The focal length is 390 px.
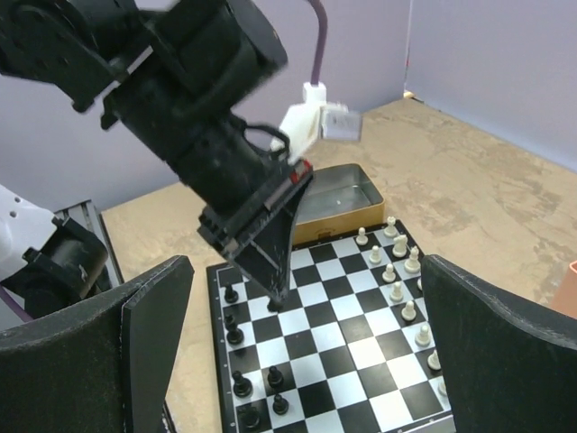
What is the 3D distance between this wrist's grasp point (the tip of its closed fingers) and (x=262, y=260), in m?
0.183

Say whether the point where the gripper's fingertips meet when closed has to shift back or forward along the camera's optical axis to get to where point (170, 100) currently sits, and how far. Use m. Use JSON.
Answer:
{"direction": "forward", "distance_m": 0.101}

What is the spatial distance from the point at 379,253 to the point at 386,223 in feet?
0.232

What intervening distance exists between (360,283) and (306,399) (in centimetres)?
15.6

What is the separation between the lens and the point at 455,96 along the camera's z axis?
2.693 feet

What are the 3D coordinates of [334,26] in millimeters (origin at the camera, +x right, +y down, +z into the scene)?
(91, -372, 766)

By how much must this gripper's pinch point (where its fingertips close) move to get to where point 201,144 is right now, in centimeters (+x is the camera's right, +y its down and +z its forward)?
(-6.5, -6.6, 12.1)

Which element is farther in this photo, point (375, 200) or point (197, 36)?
point (375, 200)

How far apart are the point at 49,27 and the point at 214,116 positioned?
99mm

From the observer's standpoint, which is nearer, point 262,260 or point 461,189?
point 262,260

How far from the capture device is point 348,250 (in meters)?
0.528

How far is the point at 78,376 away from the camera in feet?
0.259

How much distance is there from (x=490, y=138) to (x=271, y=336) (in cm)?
58.1

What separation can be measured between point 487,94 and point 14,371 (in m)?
0.853

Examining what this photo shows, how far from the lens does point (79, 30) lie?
0.733 ft

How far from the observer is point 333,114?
0.308 m

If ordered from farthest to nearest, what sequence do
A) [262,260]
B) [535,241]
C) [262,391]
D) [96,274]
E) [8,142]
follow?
1. [8,142]
2. [535,241]
3. [96,274]
4. [262,391]
5. [262,260]

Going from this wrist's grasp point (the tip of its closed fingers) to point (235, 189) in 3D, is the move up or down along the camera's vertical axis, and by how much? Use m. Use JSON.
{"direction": "up", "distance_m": 0.037}

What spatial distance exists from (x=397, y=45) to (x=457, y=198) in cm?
43.6

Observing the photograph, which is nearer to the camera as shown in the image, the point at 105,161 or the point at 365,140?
the point at 105,161

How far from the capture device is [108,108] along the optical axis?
260 millimetres

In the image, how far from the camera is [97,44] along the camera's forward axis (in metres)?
0.226

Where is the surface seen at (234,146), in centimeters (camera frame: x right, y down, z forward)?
(-3.8, -5.0, 28.2)

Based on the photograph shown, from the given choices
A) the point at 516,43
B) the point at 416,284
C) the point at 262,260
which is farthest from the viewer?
the point at 516,43

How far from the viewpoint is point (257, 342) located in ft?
1.431

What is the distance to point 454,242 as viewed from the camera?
0.539m

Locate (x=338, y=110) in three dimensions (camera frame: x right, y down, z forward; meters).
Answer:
(0.040, -0.085, 0.312)
